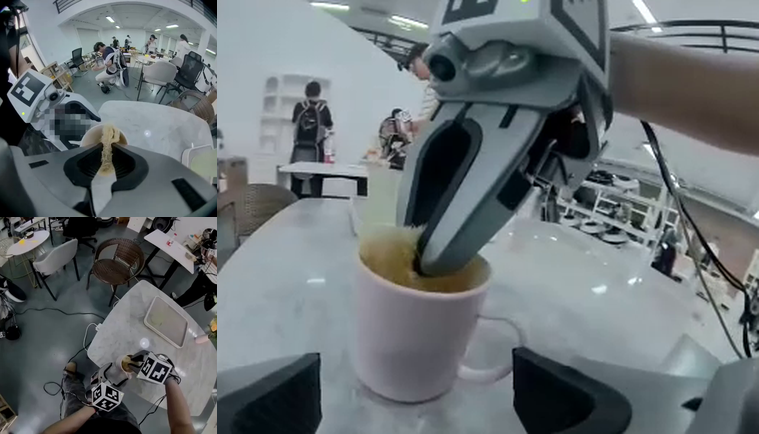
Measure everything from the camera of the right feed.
Pixel 314,260 is it farther from camera than pixel 262,345? Yes.
What's the camera's distance to the cup at 409,327? Tell me briefly. Along the camera's viewing axis, the cup at 409,327 is 0.102 m out.
Could you figure out which of pixel 534,77 and pixel 347,249 is farther away? Tell me briefly. For pixel 534,77 versus pixel 347,249, the deeper object is pixel 347,249.
